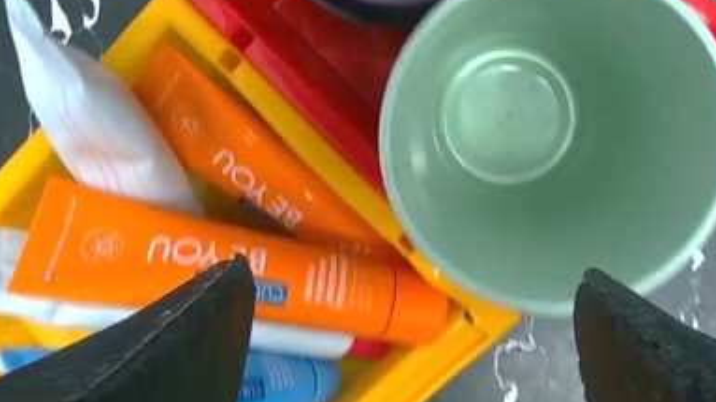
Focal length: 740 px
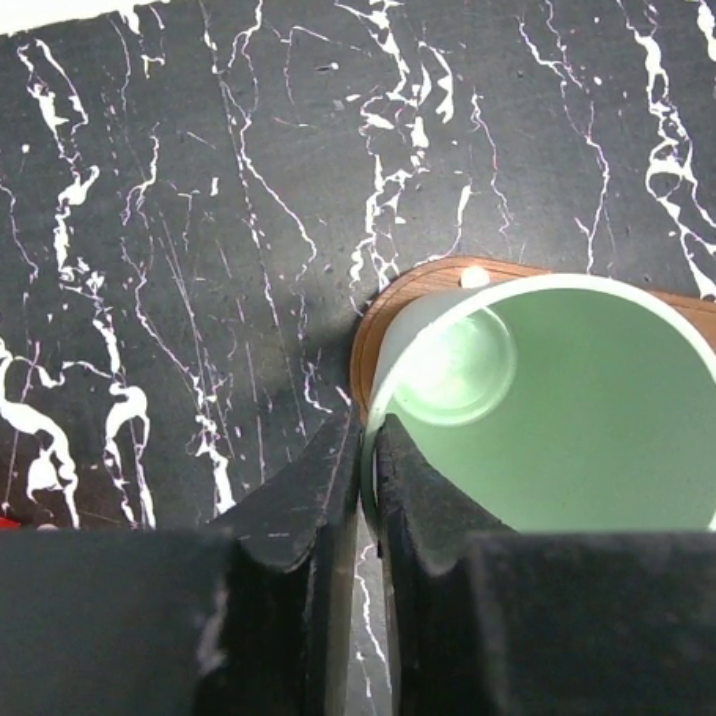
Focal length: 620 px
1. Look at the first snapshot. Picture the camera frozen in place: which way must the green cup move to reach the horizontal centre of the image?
left
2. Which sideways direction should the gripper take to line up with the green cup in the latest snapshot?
right
